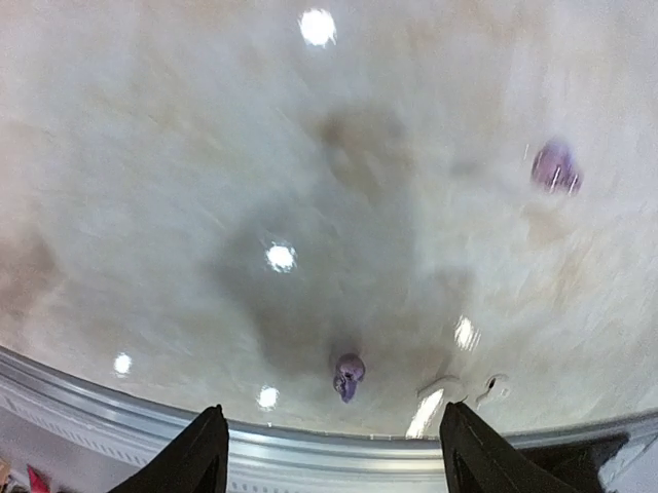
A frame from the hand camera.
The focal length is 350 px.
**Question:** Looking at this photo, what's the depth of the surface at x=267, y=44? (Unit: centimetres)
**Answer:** That's 13.4 centimetres.

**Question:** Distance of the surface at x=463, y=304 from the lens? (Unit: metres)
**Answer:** It's 0.191 metres away.

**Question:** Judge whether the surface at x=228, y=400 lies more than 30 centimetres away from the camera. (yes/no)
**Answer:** No

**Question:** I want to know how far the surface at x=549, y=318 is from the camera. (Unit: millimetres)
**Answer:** The camera is 198 millimetres from the surface at x=549, y=318.

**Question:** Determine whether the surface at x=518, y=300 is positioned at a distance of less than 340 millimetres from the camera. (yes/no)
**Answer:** Yes

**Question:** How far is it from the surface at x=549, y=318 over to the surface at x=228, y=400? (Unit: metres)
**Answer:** That's roughly 0.230 metres.

